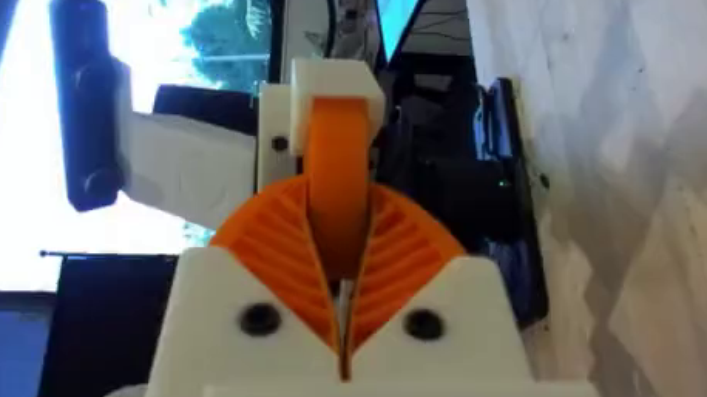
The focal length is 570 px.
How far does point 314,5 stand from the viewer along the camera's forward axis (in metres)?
2.497

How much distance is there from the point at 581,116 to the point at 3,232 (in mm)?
2516

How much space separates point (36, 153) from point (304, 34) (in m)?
1.291

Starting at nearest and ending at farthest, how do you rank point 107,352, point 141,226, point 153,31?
point 107,352 → point 141,226 → point 153,31

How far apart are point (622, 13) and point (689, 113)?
8.3cm

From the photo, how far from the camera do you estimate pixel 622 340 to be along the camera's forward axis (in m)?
0.310

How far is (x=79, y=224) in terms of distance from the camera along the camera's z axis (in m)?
2.361

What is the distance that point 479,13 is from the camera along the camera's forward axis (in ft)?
1.831

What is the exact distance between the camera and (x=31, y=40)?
2594 millimetres

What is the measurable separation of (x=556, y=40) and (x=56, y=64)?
31.8 centimetres

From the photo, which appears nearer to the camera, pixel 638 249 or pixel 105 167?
pixel 638 249

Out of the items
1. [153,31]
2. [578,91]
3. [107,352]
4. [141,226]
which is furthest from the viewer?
[153,31]

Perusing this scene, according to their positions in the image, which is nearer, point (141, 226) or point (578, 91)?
point (578, 91)

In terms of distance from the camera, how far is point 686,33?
265 mm

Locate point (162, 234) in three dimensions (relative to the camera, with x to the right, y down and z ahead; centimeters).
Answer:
(-81.9, 15.2, 240.8)

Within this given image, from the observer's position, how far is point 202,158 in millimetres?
306

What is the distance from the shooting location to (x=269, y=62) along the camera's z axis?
2.586 m

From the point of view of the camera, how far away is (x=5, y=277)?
224.2 cm

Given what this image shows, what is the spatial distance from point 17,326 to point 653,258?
7.856ft

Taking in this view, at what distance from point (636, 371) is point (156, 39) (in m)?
2.912

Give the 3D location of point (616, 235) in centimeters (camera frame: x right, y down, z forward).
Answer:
(14.5, 2.0, 31.8)

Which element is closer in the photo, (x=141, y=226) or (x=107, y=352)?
(x=107, y=352)

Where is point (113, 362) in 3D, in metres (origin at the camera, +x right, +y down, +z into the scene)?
(-0.743, 0.506, 1.746)
